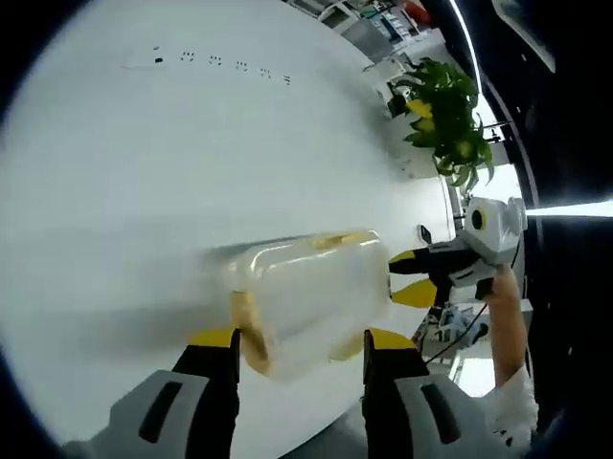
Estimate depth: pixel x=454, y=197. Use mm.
2222 mm, roughly.
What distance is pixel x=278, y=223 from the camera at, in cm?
It's roughly 22.5 cm from the lens.
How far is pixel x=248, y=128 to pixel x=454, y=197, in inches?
They're about 117.9 in apart.
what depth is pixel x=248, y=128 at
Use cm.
Roughly 21.1 cm.
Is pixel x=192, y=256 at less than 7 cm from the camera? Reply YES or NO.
NO
